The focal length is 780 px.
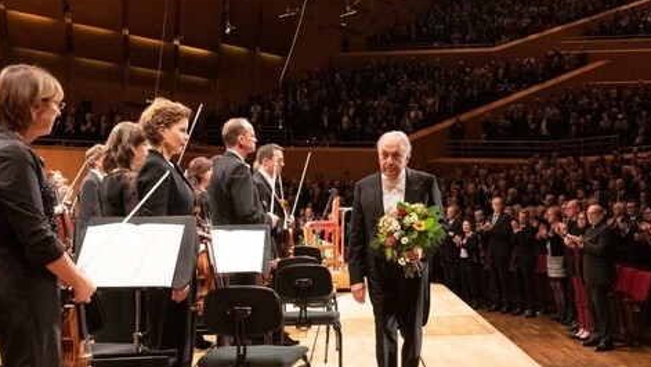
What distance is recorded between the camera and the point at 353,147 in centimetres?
1770

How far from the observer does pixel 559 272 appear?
32.9 ft

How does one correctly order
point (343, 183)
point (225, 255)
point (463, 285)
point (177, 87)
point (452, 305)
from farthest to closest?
point (177, 87) → point (343, 183) → point (463, 285) → point (452, 305) → point (225, 255)

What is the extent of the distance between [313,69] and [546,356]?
48.5 feet

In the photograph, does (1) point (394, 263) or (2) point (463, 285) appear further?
(2) point (463, 285)

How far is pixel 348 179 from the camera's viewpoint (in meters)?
16.9

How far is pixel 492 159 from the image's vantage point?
16649 mm

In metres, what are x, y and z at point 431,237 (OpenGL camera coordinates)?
(0.56, -0.28, -4.11)

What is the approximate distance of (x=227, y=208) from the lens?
480 centimetres

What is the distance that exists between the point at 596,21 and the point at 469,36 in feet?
11.4

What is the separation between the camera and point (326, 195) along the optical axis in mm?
15852

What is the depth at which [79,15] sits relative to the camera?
17.6 metres

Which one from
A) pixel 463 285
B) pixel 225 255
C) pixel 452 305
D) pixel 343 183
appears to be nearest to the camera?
pixel 225 255

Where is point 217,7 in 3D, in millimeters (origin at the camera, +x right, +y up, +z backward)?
(-2648, 4345, -19572)

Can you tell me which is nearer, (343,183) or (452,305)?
(452,305)

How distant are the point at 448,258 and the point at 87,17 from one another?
394 inches

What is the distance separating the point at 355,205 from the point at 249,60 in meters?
16.9

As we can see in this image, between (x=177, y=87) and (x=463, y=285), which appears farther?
(x=177, y=87)

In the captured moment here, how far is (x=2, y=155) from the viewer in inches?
95.3

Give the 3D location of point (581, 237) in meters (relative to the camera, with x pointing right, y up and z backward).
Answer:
(2.94, -0.63, -8.81)

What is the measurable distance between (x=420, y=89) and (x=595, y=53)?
4.36 metres

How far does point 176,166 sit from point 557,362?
5.45m

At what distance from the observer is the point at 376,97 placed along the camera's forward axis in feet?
63.2
